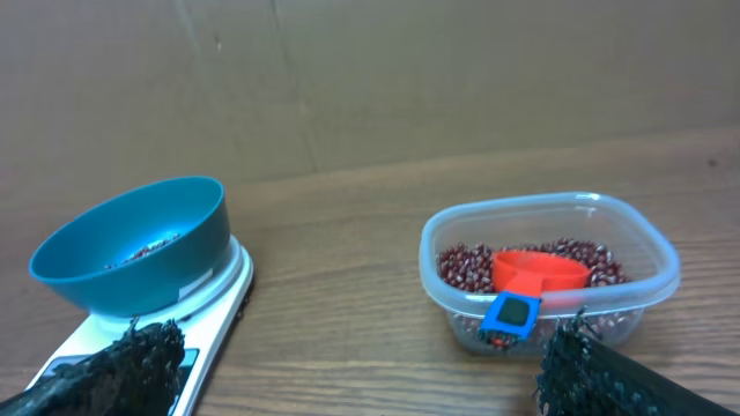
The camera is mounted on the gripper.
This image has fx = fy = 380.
Counting only the direction the gripper points, the scale at (206, 311) is ahead of the jaw tips by 0.20 metres.
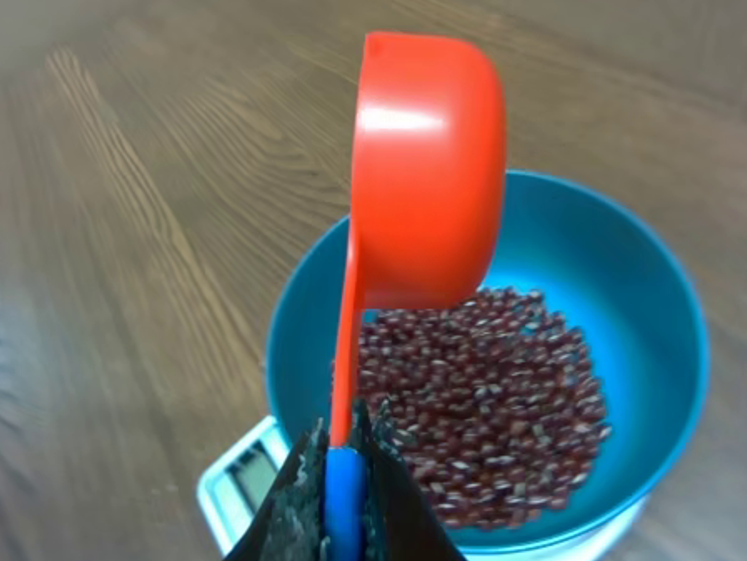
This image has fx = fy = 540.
Counting only the direction the gripper points, the orange scoop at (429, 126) is ahead of the jaw tips by 0.03 metres.
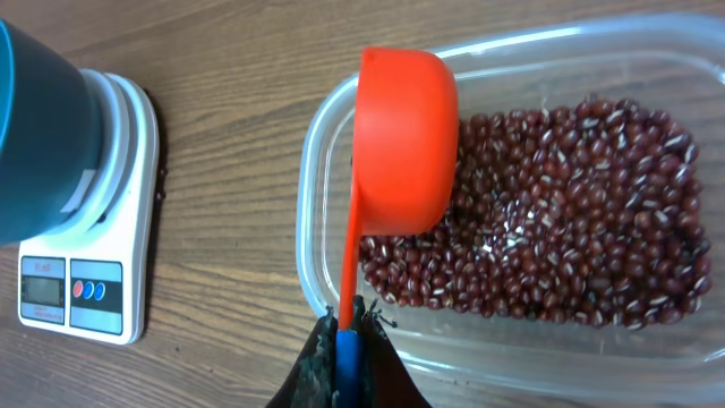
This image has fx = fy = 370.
Counting only the direction the gripper points, the orange scoop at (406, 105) is ahead of the jaw tips by 0.03 metres.
